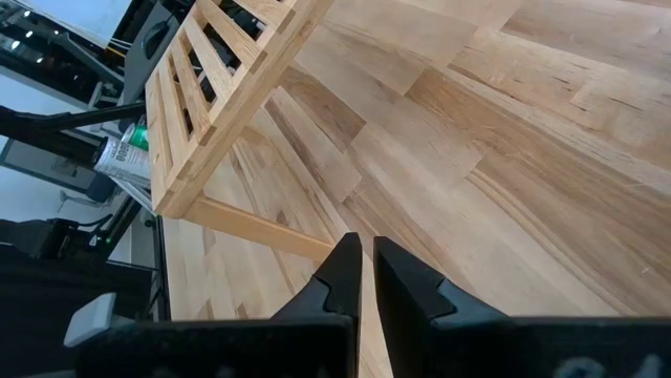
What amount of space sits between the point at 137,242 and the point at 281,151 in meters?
3.75

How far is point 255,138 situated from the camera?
20.71 inches

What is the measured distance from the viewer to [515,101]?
10.39 inches

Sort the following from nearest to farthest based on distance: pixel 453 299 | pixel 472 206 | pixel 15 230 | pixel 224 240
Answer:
pixel 453 299, pixel 472 206, pixel 224 240, pixel 15 230

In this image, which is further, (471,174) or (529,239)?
(471,174)

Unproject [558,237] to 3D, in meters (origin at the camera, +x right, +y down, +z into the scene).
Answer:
(0.136, 0.031, 0.213)

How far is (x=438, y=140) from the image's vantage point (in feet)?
0.98

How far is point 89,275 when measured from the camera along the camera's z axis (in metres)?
2.41

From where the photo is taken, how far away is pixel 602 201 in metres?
0.20

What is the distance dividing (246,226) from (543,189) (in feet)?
0.70

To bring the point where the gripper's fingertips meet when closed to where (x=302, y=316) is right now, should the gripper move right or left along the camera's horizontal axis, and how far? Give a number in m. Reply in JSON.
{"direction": "left", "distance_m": 0.017}

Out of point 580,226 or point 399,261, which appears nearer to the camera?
point 399,261

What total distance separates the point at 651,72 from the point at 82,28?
3.60 meters

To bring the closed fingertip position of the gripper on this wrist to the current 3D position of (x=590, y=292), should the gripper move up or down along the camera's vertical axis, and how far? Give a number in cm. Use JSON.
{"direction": "down", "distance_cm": 4.1}

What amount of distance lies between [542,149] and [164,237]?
2.082ft

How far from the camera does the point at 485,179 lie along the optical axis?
258 mm

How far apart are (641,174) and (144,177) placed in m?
0.61

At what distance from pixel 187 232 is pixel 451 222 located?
0.47m

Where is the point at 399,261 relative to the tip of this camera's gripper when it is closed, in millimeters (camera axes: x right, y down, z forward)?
(4, 0, -26)

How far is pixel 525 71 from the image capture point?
0.27 m

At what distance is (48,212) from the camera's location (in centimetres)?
279.0

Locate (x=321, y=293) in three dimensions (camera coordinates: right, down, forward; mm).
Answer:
(-4, 21, 67)

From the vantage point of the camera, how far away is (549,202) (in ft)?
0.73

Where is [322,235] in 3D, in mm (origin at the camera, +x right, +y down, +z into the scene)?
(-20, 50, 355)

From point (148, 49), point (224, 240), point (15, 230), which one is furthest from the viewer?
point (148, 49)

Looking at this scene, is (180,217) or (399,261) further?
(180,217)

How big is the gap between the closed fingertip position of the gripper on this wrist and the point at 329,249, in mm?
217
